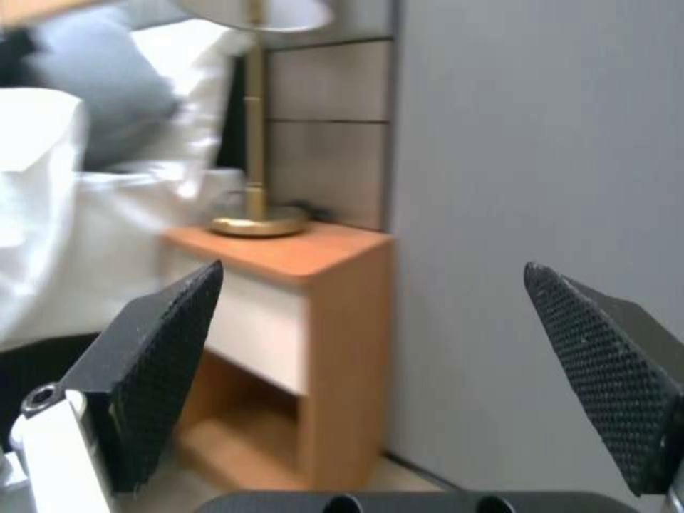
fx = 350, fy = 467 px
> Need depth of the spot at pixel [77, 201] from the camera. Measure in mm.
approx. 578 millimetres
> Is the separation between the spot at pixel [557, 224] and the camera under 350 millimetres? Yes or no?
no
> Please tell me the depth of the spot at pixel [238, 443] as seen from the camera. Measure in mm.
approx. 798 millimetres
